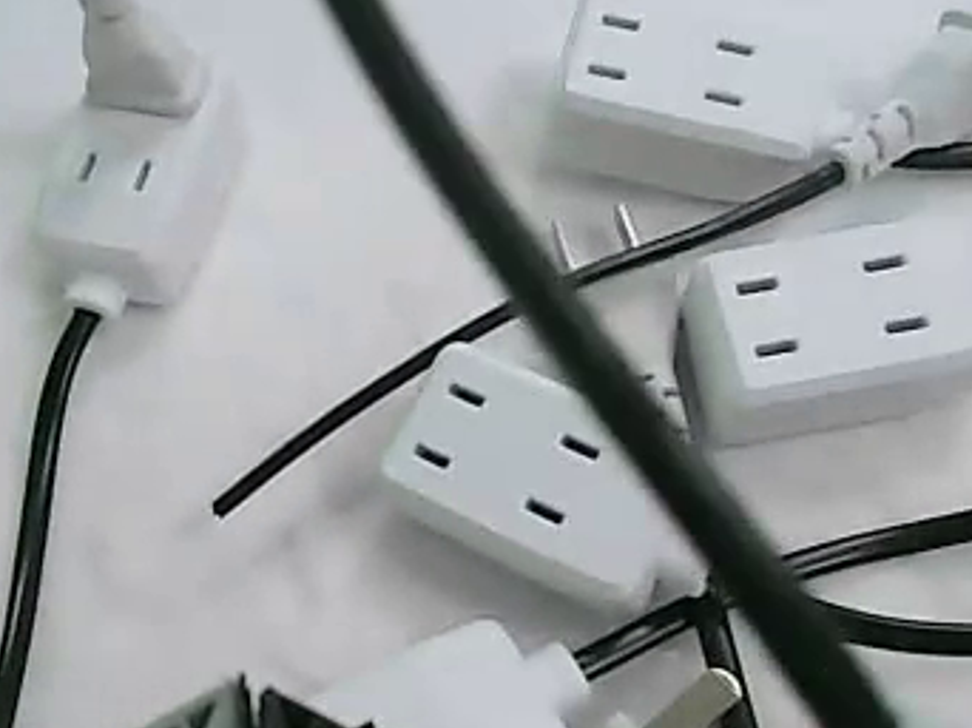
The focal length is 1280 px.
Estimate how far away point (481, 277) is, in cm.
25.3
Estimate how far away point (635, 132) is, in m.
0.25
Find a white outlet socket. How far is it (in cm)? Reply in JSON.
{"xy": [854, 325], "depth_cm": 21.9}
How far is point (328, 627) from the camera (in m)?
0.23
